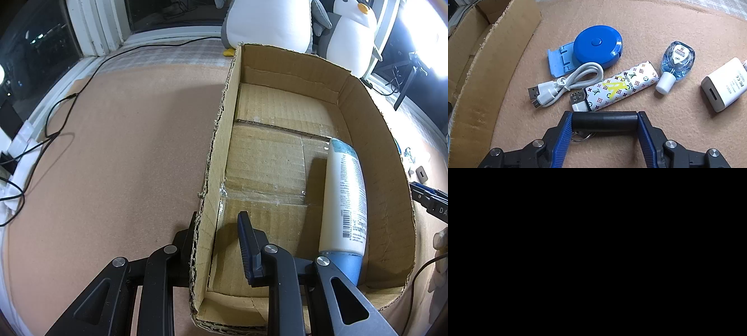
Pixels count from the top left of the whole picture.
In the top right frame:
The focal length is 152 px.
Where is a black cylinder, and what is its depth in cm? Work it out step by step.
Pixel: (604, 119)
Opposite edges: (604, 111), (604, 132)
Size in the image = 132 - 111 = 21 px
Actual size ~ 1.6 cm
Distance = focal length * actual size / size in the image = 152 * 1.6 / 21 = 11.6 cm
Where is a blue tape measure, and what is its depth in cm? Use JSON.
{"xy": [597, 47], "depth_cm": 14.4}
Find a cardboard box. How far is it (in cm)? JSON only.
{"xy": [481, 77], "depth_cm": 11.2}
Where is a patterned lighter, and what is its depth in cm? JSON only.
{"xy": [620, 88], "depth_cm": 13.0}
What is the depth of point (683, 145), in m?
0.108
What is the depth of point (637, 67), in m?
0.138
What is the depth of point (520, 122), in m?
0.140
